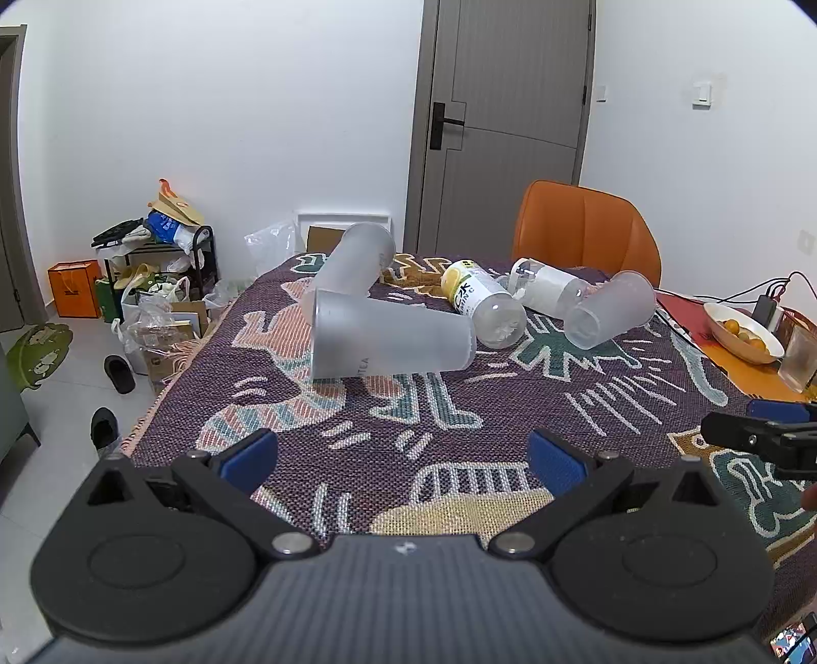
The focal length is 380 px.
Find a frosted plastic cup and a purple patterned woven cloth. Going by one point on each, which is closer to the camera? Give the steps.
Frosted plastic cup: at (361, 335), depth ≈ 31.5 cm
Purple patterned woven cloth: at (421, 452), depth ≈ 28.4 cm
Depths: 28.4 < 31.5
Closer: purple patterned woven cloth
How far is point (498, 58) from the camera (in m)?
1.379
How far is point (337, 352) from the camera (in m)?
0.307
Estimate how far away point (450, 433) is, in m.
0.304
